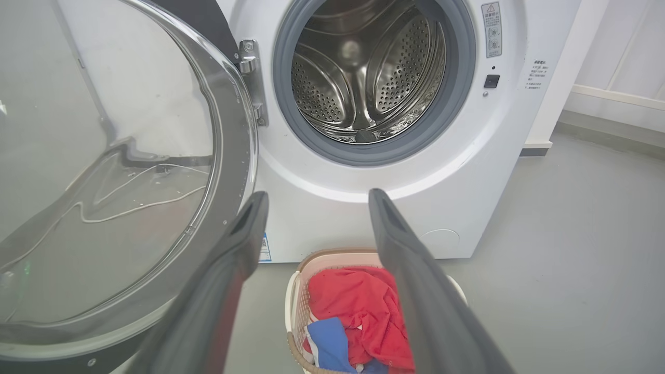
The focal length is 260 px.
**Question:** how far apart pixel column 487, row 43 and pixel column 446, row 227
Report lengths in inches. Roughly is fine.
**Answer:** 15

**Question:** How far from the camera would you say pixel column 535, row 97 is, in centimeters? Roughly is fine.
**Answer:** 43

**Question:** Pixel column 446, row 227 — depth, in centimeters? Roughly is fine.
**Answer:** 60

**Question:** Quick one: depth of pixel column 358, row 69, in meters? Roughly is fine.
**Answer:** 0.77

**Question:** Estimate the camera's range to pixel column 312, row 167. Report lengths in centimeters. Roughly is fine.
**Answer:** 52

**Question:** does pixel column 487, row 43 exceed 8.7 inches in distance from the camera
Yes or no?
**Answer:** yes

